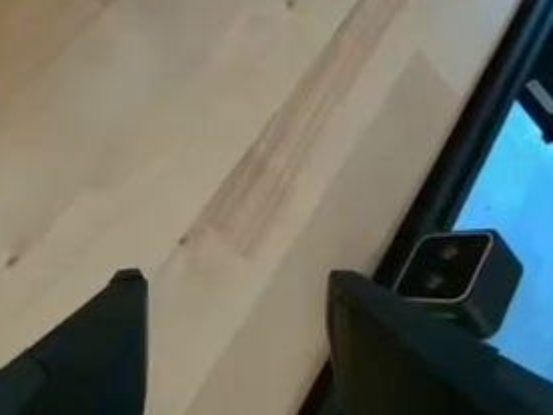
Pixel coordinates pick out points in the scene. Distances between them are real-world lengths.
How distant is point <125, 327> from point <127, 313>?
0.5 cm

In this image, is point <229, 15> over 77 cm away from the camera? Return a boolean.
false

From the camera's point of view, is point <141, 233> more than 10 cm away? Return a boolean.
true

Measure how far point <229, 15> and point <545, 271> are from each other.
171.7 cm

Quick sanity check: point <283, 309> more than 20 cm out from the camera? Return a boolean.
true

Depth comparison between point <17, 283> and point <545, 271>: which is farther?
point <545, 271>

